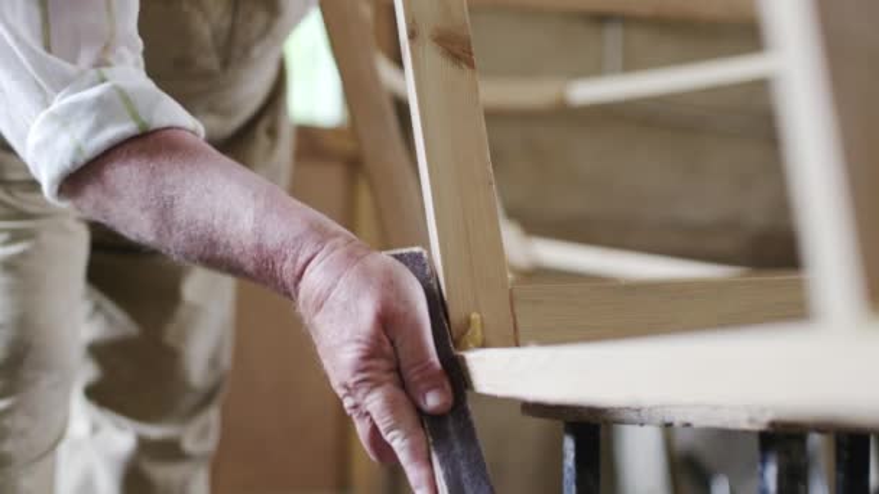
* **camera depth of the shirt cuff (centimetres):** 111
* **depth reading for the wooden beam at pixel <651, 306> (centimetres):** 117
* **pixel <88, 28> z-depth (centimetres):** 114
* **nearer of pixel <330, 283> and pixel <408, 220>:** pixel <330, 283>
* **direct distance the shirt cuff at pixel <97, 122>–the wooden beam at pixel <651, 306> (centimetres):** 44
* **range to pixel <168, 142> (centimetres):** 112
